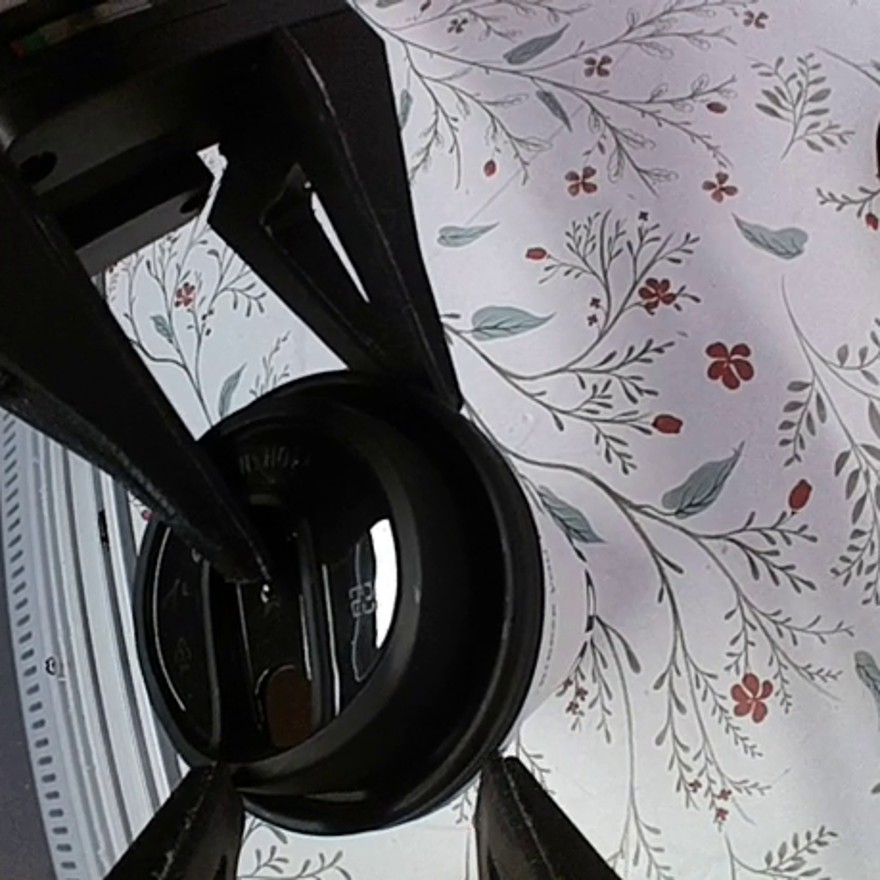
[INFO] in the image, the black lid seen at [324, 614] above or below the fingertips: above
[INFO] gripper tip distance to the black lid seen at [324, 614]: 2.9 cm
